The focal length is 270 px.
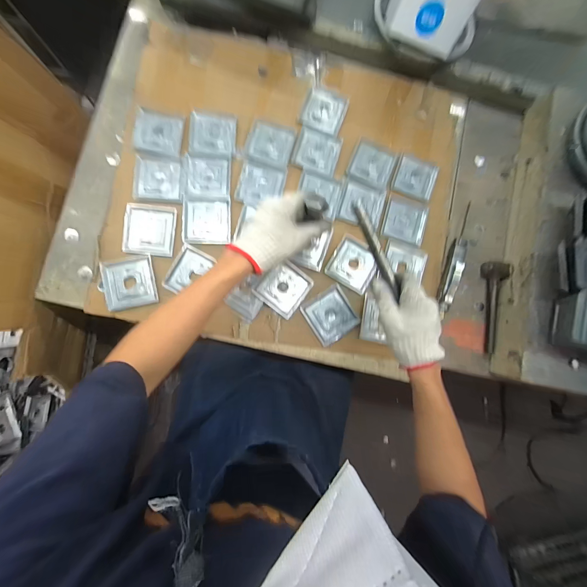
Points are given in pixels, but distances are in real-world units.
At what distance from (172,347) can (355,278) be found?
355mm

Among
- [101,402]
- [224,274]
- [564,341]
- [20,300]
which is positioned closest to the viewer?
[101,402]

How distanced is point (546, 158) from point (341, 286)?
0.515m

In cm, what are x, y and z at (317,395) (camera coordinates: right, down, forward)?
(4.8, 20.7, 55.6)

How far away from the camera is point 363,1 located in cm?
61.5

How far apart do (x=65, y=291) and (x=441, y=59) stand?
86.7 centimetres

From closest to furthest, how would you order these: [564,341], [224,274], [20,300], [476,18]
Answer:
[224,274] < [564,341] < [20,300] < [476,18]

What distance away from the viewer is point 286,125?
1.894 ft

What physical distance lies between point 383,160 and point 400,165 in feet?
0.130

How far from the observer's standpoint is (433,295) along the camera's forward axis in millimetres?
574

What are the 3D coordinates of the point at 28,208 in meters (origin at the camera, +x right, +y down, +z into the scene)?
(-0.547, -0.175, 0.566)

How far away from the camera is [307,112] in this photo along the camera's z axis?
583 mm

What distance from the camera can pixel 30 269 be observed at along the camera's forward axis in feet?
1.847

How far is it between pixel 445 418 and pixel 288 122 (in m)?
0.613

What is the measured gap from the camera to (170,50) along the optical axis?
1.829 feet

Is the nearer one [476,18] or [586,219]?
[586,219]

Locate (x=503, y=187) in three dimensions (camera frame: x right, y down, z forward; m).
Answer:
(0.490, -0.246, 0.640)

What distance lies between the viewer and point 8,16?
0.443 metres

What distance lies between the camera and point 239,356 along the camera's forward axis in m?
0.553

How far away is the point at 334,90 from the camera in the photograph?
59.5cm

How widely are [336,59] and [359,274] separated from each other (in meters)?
0.483

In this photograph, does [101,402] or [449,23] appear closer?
[101,402]

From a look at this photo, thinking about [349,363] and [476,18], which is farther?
[476,18]
